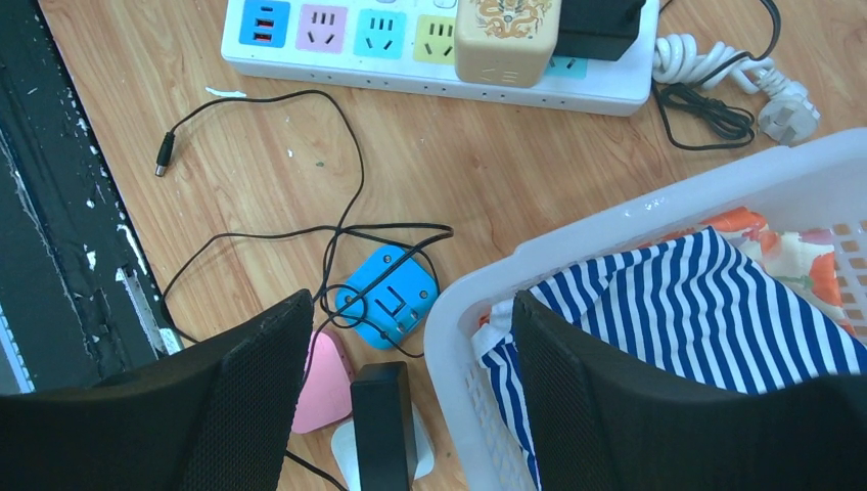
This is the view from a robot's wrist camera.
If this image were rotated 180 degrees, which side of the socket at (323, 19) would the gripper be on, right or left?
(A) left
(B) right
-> (A)
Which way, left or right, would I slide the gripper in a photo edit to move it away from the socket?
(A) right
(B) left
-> (A)
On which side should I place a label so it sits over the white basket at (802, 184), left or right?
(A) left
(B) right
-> (B)
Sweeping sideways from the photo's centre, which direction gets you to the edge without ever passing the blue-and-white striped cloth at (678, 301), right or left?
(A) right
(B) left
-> (B)
